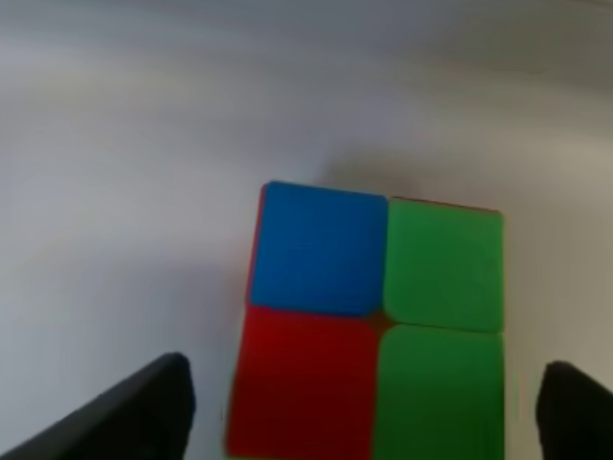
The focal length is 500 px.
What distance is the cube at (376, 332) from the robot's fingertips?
10 mm
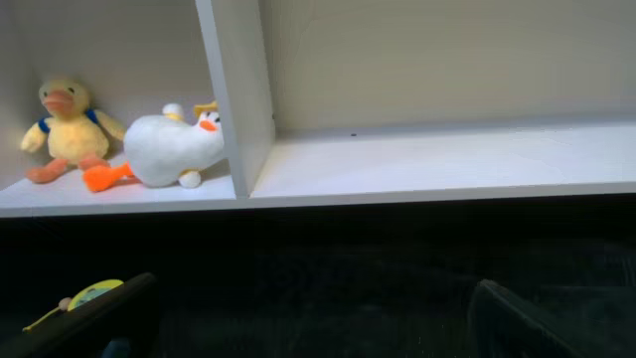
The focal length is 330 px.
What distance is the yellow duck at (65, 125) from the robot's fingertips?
449 mm
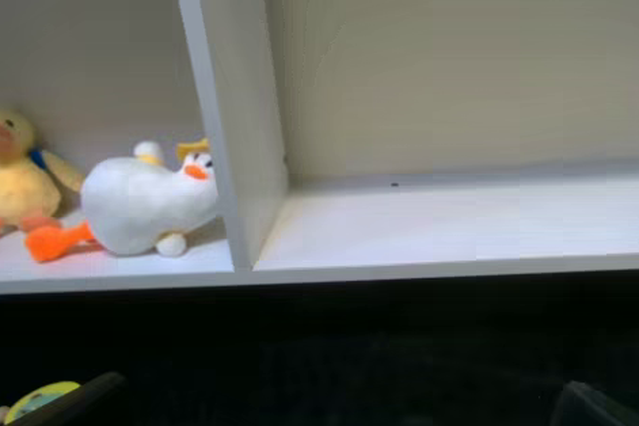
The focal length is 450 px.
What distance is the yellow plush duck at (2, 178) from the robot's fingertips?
446 mm
